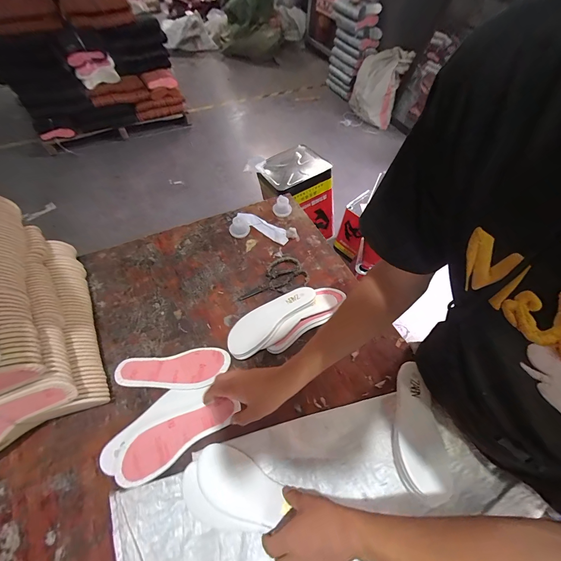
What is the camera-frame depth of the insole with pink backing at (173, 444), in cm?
49.9
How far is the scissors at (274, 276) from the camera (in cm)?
69.8
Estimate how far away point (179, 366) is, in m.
0.557
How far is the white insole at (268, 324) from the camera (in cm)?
61.5
